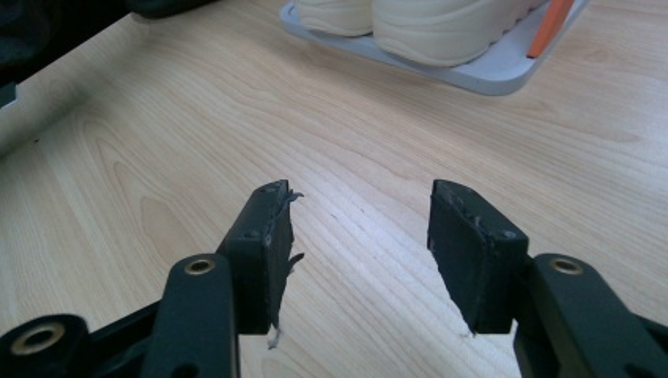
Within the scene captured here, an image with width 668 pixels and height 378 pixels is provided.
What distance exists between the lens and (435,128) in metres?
0.228

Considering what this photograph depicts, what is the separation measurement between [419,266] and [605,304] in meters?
0.124

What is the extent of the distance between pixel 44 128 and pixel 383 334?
1.278ft

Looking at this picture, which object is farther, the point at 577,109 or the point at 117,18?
the point at 117,18

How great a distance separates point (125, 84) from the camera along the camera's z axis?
0.357 metres

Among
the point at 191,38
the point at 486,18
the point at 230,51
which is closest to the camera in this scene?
the point at 486,18

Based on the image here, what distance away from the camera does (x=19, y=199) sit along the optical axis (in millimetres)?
293

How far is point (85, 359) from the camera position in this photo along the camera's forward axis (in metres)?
0.055

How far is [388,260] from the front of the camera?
18.5cm

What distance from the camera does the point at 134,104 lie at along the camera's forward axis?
331 mm

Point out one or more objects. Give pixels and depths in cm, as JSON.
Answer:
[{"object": "grey tray", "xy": [489, 74], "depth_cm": 22.7}]

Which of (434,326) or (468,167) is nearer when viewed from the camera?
(434,326)

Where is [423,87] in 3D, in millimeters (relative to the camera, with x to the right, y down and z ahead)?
(66, -75, 252)

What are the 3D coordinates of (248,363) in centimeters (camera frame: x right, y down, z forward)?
(-4.3, 8.8, 17.3)

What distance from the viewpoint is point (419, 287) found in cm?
17.4

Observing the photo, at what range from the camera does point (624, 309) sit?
0.185 ft

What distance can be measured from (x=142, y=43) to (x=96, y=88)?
3.12 inches

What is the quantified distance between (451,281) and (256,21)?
0.361 meters
